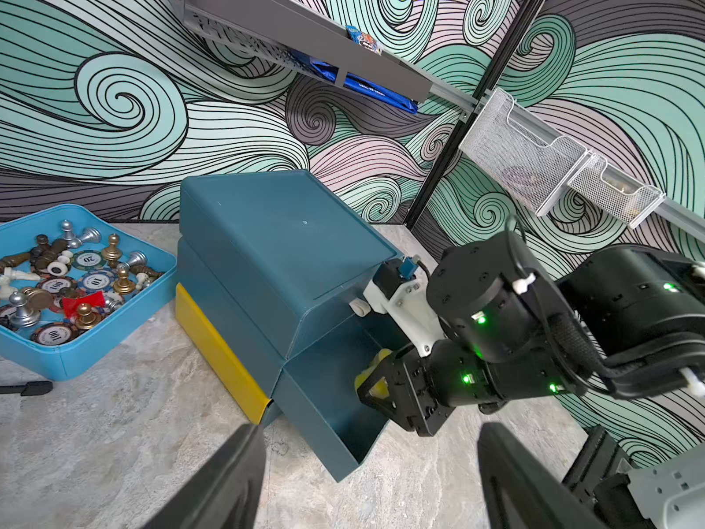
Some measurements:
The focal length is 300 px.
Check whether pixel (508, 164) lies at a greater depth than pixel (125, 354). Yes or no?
Yes.
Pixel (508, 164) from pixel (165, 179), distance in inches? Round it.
28
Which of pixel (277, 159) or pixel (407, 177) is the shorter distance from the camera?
pixel (277, 159)
